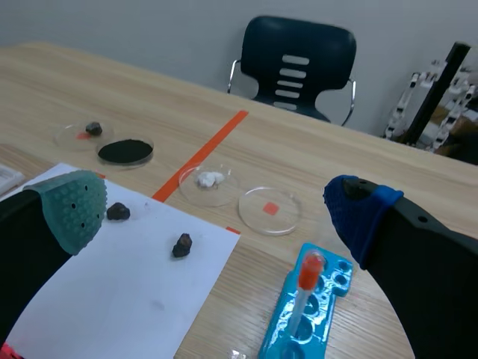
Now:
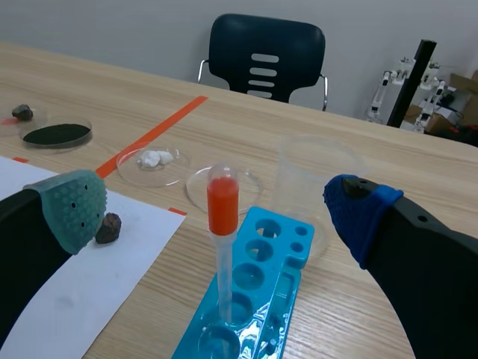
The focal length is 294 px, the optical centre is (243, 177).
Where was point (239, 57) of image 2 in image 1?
[270, 58]
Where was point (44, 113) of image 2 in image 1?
[110, 128]
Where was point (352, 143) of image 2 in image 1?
[380, 167]
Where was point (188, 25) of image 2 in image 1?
[222, 24]
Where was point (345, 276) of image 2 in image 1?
[371, 296]
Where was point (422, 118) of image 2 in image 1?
[448, 121]
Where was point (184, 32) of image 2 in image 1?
[218, 31]
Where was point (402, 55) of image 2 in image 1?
[432, 58]
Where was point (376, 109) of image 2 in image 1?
[401, 110]
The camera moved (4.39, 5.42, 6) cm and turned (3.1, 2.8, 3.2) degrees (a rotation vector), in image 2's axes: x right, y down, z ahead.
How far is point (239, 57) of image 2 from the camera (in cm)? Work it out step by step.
Same point in image 1: (270, 58)
Lens distortion: small
With the camera's turn undone = (270, 58) rotated by (-3.1, -2.8, -3.2) degrees = (249, 76)
Shift in y = 76 - 57 = 19 px
Pixels from centre = 76 - 177 = -101 px
Depth = (focal length × move down - pixels from centre × move ahead) / shift = (294 × 5.42 - (-101) × 6) / 19 = (1593.48 - (-606)) / 19 = 2199.48 / 19 = 115.8 cm
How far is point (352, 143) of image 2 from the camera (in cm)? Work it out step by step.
Same point in image 1: (380, 167)
Lens distortion: small
With the camera's turn undone = (380, 167) rotated by (-3.1, -2.8, -3.2) degrees = (362, 176)
Shift in y = 176 - 143 = 33 px
Pixels from centre = 176 - 177 = -1 px
Depth = (focal length × move down - pixels from centre × move ahead) / shift = (294 × 5.42 - (-1) × 6) / 33 = (1593.48 - (-6)) / 33 = 1599.48 / 33 = 48.5 cm
